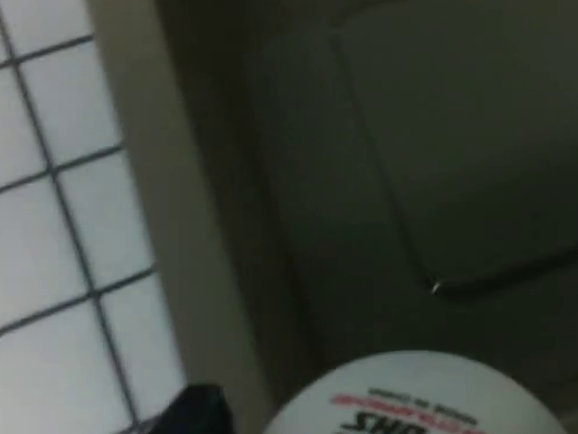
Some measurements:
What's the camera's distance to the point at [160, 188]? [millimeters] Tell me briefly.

In camera coordinates, the point at [160, 188] has a depth of 213 millimeters.

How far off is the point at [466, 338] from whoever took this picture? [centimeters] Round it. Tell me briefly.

The point at [466, 338] lies at roughly 29 centimeters from the camera.

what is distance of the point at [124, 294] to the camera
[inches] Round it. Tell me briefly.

The range from the camera to the point at [124, 294] is 12 inches.

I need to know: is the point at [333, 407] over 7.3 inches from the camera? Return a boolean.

false

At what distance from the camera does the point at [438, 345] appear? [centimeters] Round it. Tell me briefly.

The point at [438, 345] appears at a camera distance of 28 centimeters.

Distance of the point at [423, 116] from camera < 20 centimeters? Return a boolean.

false

